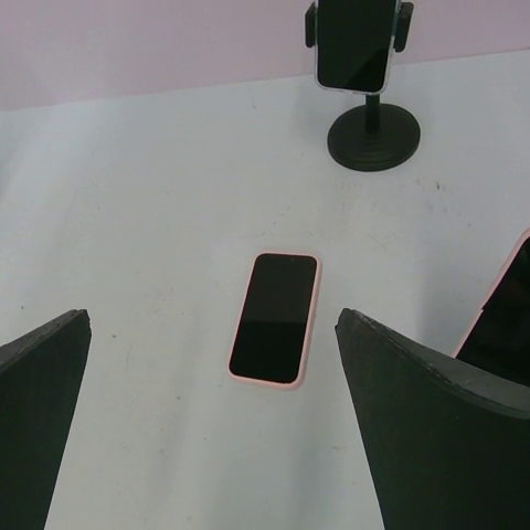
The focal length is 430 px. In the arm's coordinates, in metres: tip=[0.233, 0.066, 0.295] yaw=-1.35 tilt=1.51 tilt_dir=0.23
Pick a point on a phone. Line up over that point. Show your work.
Phone: at (271, 347)
Where the gripper would land: (305, 470)
Gap right in the picture: about -0.019 m
Gap up in the picture: about 0.113 m
Picture right, in the arm's axes = (cos(yaw), sin(yaw)) = (cos(-1.35), sin(-1.35)) = (0.219, -0.976)
Picture up, in the arm's axes = (-sin(yaw), cos(yaw)) = (0.976, 0.219)
Move = gap right * picture right + gap up * picture up = -0.019 * (0.219, -0.976) + 0.113 * (0.976, 0.219) = (0.106, 0.043) m
Target = tip + move = (0.233, 0.066) + (0.106, 0.043) = (0.339, 0.109) m
Distance to move = sqrt(0.106^2 + 0.043^2) = 0.114 m
Lined up before the move (within 0.02 m)? 0.114 >= 0.02, so no
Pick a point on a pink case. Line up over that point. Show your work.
Pink case: at (317, 276)
Where the gripper would land: (305, 470)
Gap right in the picture: about 0.038 m
Gap up in the picture: about 0.186 m
Picture right, in the arm's axes = (cos(yaw), sin(yaw)) = (cos(-1.35), sin(-1.35)) = (0.219, -0.976)
Picture up, in the arm's axes = (-sin(yaw), cos(yaw)) = (0.976, 0.219)
Move = gap right * picture right + gap up * picture up = 0.038 * (0.219, -0.976) + 0.186 * (0.976, 0.219) = (0.190, 0.004) m
Target = tip + move = (0.233, 0.066) + (0.190, 0.004) = (0.423, 0.070) m
Distance to move = sqrt(0.190^2 + 0.004^2) = 0.190 m
Lined up before the move (within 0.02 m)? 0.190 >= 0.02, so no
